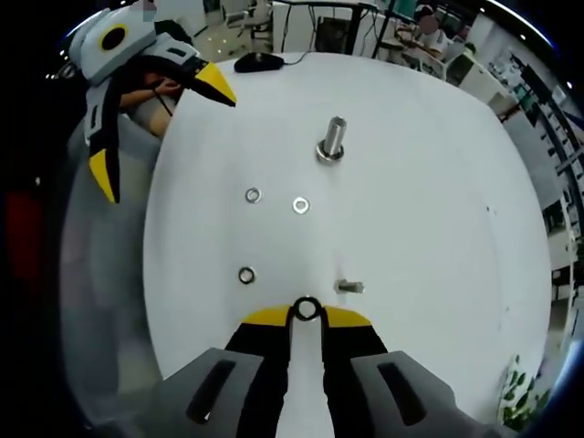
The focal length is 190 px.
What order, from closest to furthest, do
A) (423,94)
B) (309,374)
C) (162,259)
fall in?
(309,374) → (162,259) → (423,94)

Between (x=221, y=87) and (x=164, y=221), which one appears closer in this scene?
(x=221, y=87)

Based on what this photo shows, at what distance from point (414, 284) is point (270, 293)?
0.564 ft

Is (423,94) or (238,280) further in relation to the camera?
(423,94)

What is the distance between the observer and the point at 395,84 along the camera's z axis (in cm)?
33.2

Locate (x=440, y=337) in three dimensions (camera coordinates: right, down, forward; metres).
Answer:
(0.192, 0.155, 0.177)

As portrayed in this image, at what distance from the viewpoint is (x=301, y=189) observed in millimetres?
229

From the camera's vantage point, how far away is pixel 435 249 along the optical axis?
214mm

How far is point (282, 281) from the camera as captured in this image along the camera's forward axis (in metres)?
0.196

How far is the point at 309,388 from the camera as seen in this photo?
6.23 inches

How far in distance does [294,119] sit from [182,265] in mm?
255

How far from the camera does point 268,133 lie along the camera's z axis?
10.02 inches

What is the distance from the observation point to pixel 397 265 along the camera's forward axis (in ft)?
0.677

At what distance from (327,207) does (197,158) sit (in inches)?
7.61

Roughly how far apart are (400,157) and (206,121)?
314mm

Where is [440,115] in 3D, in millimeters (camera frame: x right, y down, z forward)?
(332, -254, 312)

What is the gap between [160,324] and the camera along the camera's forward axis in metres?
0.168

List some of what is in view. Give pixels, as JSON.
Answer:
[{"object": "washer", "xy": [307, 299]}]
